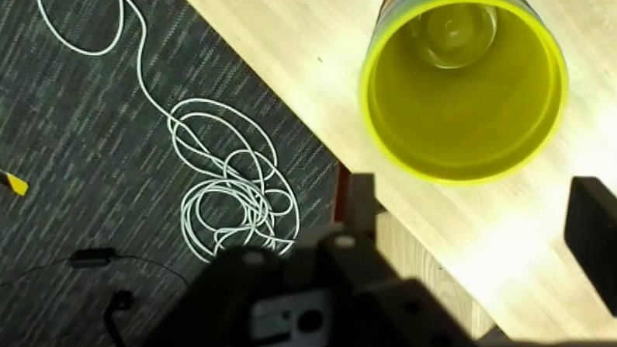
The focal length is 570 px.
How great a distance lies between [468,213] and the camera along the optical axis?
1.824 ft

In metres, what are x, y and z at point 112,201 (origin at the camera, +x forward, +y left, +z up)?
(1.891, 0.614, -0.086)

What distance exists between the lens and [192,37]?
1575 millimetres

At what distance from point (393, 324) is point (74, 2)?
5.610 ft

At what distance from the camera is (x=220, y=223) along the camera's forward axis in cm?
185.1

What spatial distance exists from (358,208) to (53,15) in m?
1.703

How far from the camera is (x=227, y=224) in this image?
1849 millimetres

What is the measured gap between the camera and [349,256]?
0.118m

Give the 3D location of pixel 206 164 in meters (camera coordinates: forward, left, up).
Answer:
(1.762, 0.302, 0.027)

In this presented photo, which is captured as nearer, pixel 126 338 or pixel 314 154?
pixel 314 154

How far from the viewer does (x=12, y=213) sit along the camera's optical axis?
6.533 ft

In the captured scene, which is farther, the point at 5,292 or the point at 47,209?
the point at 5,292

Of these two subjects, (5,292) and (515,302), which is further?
(5,292)

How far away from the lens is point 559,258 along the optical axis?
562mm

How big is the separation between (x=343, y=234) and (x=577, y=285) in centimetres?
53.4

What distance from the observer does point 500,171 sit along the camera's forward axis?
243mm

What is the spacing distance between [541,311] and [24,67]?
160.9 centimetres

